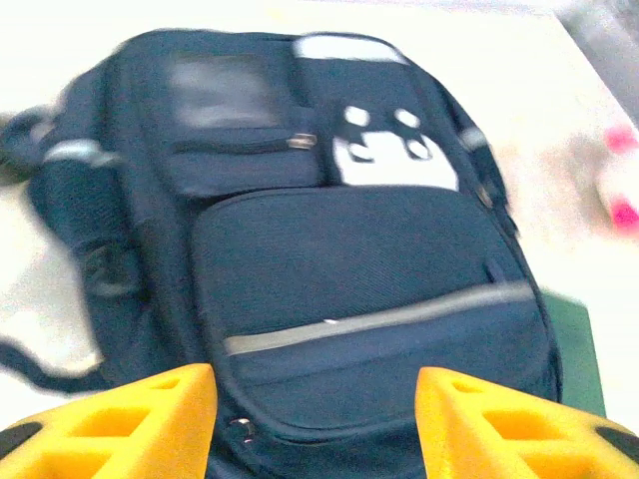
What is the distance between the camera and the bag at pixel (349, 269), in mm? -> 253
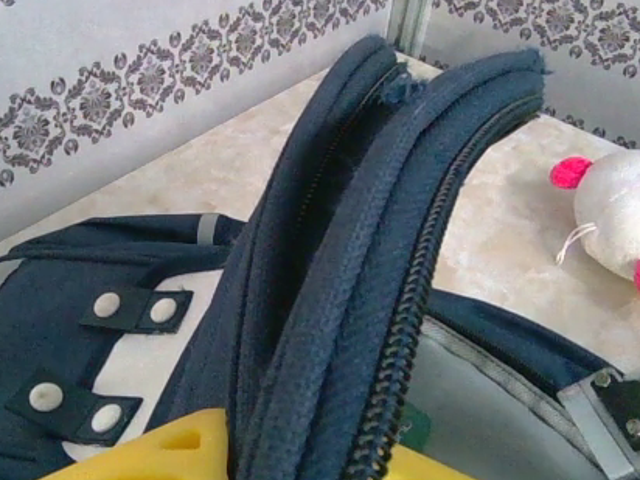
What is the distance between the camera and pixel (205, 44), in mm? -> 553
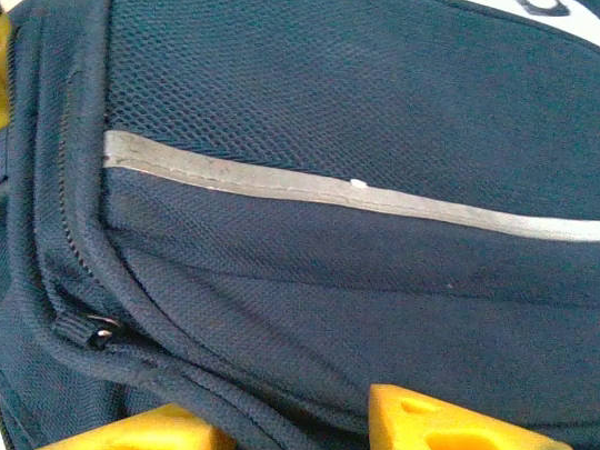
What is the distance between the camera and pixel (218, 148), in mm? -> 99
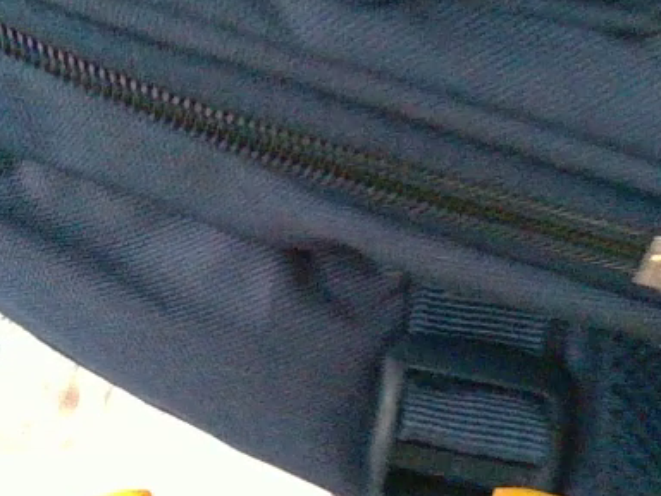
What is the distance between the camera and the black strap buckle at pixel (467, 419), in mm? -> 116
